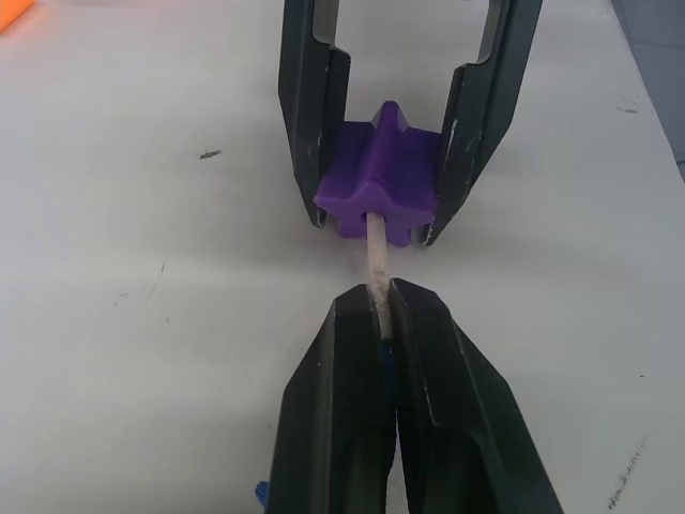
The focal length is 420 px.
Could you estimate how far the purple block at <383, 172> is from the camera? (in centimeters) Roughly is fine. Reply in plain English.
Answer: The purple block at <383, 172> appears at a camera distance of 11 cm.
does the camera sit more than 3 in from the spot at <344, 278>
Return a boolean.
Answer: True
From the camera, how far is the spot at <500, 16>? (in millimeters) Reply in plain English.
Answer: Measured from the camera, the spot at <500, 16> is 93 mm away.
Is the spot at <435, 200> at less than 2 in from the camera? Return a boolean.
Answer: False
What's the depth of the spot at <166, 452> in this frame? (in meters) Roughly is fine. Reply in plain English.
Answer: The camera sees the spot at <166, 452> at a depth of 0.10 m.
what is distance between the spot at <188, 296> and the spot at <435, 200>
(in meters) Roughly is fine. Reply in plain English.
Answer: The estimated distance from the spot at <435, 200> to the spot at <188, 296> is 0.08 m.
